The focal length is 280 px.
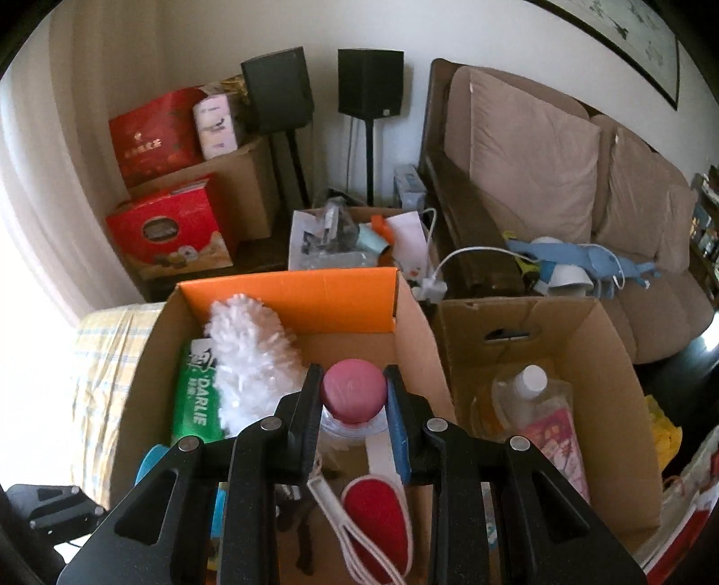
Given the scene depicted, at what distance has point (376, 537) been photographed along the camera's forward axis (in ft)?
0.507

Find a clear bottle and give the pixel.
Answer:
(353, 394)

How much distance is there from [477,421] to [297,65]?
77.4 centimetres

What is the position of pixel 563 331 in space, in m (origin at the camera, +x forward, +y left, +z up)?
(0.308, -0.300, -0.045)

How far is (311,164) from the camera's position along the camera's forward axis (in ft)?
2.835

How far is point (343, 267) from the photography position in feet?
1.886

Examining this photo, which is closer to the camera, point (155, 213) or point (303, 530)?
point (303, 530)

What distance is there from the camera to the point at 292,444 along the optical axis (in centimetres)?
7.3

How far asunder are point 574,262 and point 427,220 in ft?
1.378

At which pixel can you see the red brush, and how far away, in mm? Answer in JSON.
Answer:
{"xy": [380, 518], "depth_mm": 165}

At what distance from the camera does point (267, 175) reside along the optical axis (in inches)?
27.51

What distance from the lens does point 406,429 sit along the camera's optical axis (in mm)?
77

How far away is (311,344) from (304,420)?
8.90 inches

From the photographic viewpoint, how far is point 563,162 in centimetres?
58.5

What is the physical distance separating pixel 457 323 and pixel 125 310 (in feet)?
1.642

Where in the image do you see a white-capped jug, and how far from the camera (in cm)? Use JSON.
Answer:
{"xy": [530, 383], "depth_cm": 20.8}

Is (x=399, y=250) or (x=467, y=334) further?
(x=399, y=250)

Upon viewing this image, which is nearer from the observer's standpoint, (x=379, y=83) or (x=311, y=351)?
(x=311, y=351)

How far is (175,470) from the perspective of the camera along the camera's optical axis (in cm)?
5.3

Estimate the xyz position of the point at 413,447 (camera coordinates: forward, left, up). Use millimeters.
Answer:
(71, -18, -43)
